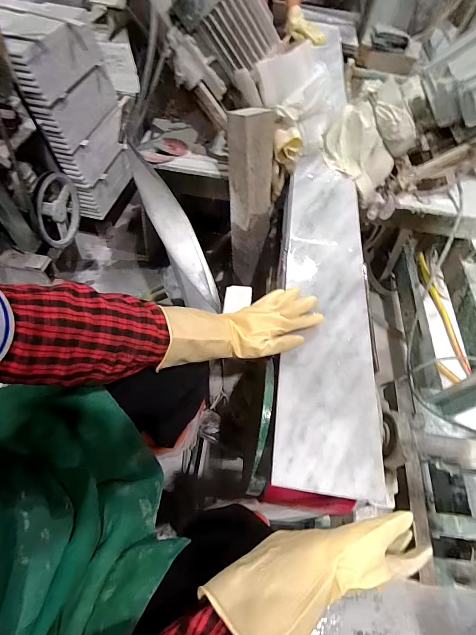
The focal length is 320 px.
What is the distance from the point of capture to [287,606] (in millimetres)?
281

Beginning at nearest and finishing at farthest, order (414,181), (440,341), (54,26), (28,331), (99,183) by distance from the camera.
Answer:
(28,331)
(414,181)
(54,26)
(99,183)
(440,341)

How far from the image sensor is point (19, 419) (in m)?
0.405

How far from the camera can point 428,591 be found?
1.008 meters

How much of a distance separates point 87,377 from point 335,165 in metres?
0.756

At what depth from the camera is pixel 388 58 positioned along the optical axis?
155.8 cm

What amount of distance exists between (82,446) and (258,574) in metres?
0.261

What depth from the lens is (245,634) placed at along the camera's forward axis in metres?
0.264

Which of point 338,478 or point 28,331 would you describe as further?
point 338,478

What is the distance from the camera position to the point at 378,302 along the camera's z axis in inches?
61.46

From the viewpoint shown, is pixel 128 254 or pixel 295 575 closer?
pixel 295 575

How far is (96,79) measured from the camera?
3.919 ft

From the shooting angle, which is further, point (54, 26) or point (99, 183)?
point (99, 183)

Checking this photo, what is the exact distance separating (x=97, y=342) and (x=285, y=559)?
28.5 cm

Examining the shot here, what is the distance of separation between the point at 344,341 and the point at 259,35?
67.9 centimetres

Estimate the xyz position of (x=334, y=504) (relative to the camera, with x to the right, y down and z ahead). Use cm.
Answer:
(15.4, 29.7, 51.3)

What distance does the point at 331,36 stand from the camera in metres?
1.275

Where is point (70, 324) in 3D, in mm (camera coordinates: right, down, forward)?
(-161, 6, 311)

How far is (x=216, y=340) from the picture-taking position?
45.8 cm

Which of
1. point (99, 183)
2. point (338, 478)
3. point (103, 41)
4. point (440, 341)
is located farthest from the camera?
point (103, 41)

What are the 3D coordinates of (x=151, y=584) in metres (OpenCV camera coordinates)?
(-0.094, 0.290, 0.350)

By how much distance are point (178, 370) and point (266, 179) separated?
51.9 cm

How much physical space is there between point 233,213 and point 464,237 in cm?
77.4
